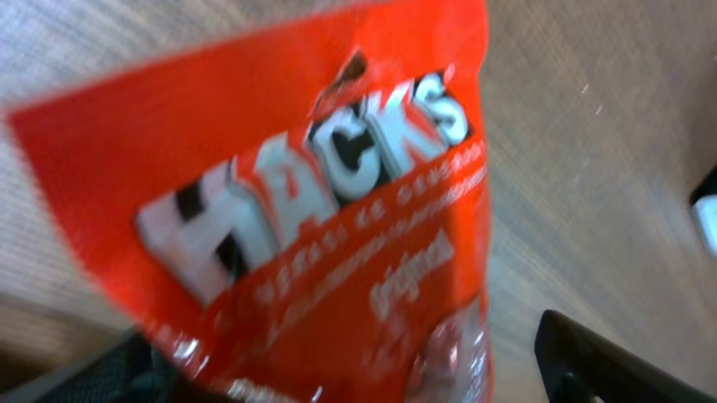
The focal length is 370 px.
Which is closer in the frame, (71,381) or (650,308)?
(71,381)

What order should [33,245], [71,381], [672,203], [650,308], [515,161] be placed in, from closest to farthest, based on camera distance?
[71,381] < [33,245] < [515,161] < [672,203] < [650,308]

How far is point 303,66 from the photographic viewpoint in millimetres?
96

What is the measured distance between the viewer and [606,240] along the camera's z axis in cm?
19.0

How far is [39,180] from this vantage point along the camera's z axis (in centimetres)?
8.3

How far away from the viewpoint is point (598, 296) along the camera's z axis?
207 mm

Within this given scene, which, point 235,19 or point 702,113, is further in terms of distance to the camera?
point 702,113

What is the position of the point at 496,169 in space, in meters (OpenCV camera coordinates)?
(0.054, -0.013, 0.141)

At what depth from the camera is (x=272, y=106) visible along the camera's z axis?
9.5cm

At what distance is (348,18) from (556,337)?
0.097 metres

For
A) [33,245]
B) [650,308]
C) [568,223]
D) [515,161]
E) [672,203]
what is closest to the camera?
[33,245]

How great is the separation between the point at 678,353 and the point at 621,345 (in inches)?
3.91

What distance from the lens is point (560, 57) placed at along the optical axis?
0.135 meters

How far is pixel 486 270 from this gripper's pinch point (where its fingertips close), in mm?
84

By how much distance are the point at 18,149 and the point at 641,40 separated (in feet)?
0.701

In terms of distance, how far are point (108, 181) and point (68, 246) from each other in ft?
0.069

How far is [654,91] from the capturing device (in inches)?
6.48

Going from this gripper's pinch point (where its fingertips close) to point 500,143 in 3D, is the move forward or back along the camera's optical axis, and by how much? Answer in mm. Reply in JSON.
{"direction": "forward", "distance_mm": 42}

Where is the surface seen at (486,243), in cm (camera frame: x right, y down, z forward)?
(5.4, 1.7, 15.0)

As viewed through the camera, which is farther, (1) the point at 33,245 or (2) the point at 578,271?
(2) the point at 578,271

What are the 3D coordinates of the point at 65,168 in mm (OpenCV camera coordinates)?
(-68, -8, 84)

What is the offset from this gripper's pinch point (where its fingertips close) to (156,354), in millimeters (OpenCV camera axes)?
(-46, 2, -10)

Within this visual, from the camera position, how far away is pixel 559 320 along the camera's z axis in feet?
0.279

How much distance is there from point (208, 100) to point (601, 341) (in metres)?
0.103

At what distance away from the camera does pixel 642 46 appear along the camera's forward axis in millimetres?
151

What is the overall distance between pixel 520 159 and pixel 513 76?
0.033 meters

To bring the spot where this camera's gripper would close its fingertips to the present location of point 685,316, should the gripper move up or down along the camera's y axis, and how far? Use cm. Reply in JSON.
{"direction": "down", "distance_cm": 5.1}
